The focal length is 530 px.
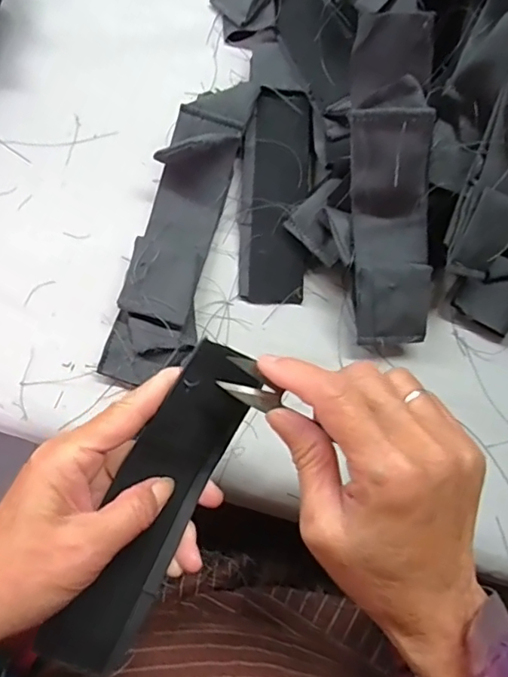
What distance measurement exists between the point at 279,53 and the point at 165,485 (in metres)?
0.323

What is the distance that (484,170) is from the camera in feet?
1.011

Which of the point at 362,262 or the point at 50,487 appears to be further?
the point at 362,262

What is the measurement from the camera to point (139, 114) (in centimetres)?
40.0

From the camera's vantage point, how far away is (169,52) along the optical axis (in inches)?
16.38

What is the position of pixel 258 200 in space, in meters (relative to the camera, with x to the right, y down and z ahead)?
(0.003, -0.096, 0.371)

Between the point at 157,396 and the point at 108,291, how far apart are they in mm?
129

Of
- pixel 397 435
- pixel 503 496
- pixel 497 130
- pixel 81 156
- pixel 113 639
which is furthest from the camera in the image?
pixel 81 156

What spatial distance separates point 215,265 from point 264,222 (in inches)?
1.82

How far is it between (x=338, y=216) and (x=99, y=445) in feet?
0.673

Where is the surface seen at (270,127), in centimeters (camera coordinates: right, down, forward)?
(1.2, -15.2, 38.0)

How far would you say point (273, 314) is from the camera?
367 millimetres

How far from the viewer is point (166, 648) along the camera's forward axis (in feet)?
1.049

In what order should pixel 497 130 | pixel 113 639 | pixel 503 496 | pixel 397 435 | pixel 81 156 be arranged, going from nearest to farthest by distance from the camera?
pixel 397 435 < pixel 113 639 < pixel 497 130 < pixel 503 496 < pixel 81 156

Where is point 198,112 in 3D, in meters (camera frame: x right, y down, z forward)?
(-0.038, -0.157, 0.368)

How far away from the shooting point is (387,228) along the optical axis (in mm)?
337

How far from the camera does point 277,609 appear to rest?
14.73 inches

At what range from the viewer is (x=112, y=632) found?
273 mm

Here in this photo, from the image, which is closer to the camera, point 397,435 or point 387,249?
point 397,435

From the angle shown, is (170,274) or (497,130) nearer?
(497,130)

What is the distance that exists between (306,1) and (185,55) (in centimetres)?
9.9

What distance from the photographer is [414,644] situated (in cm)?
22.5

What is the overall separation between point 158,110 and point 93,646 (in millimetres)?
356
